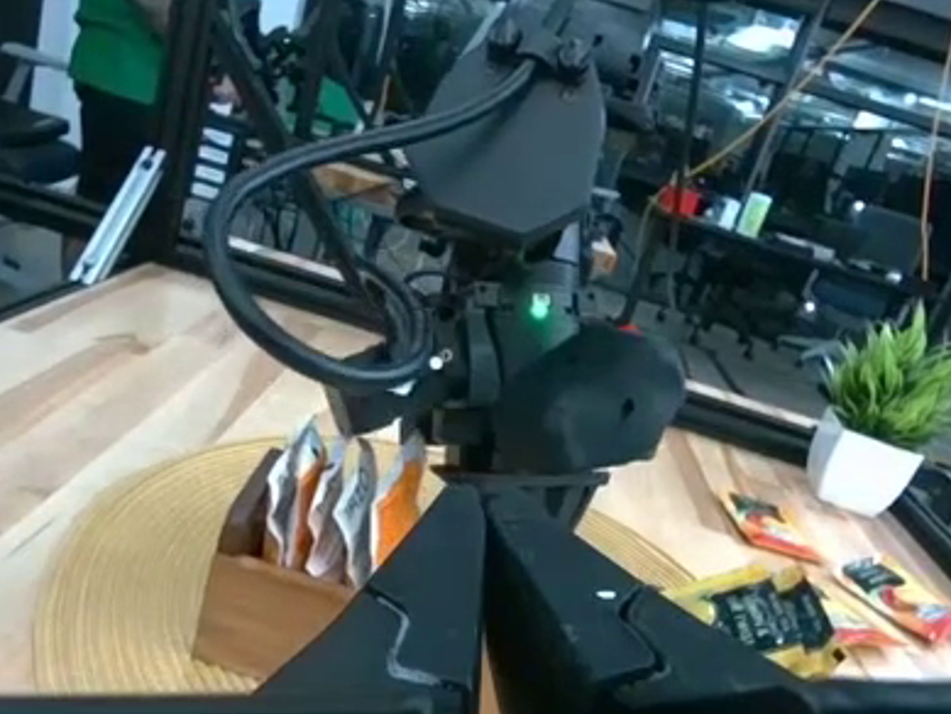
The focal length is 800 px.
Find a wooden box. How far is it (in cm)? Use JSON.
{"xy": [267, 610], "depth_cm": 30.5}
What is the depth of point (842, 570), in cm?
55.7
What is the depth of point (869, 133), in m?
3.859
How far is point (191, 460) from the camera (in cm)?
45.5
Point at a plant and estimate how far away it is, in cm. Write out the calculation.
Pixel: (903, 377)
Edge pixels: (853, 429), (939, 342)
Span in pixels = √((939 − 853)² + (429 − 342)²) = 122 px
Actual span ≈ 10.1 cm
Depth = focal length × actual span ÷ span in pixels = 800 × 10.1 ÷ 122 = 66.2 cm
